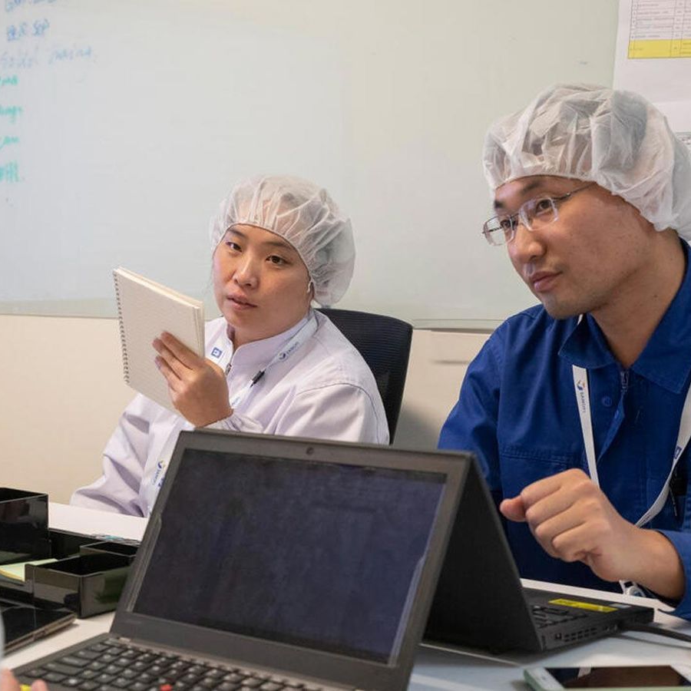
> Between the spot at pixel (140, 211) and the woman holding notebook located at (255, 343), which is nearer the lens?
The nearer one is the woman holding notebook located at (255, 343).
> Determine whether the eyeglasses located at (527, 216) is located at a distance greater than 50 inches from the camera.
Yes
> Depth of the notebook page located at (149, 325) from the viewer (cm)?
About 248.8 centimeters from the camera.
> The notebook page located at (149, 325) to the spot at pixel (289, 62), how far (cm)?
About 77.2 centimeters.
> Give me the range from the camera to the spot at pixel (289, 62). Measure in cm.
The spot at pixel (289, 62) sits about 303.7 centimeters away.
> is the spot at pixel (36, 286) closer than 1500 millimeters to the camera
No
